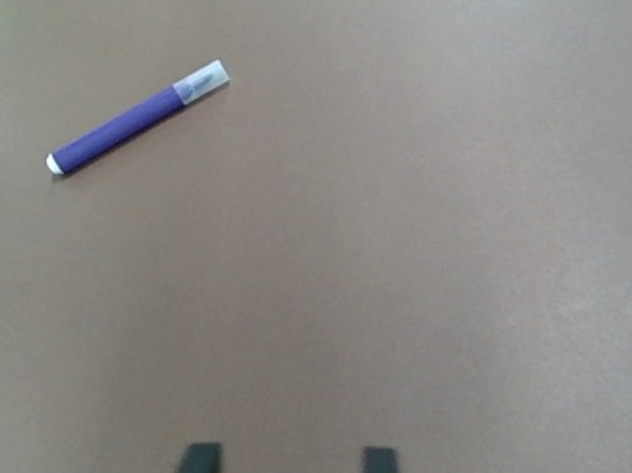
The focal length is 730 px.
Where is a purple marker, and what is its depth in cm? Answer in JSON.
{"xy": [208, 79], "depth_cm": 48.3}
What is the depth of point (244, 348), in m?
0.354
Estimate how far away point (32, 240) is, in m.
0.448
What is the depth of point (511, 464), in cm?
28.5
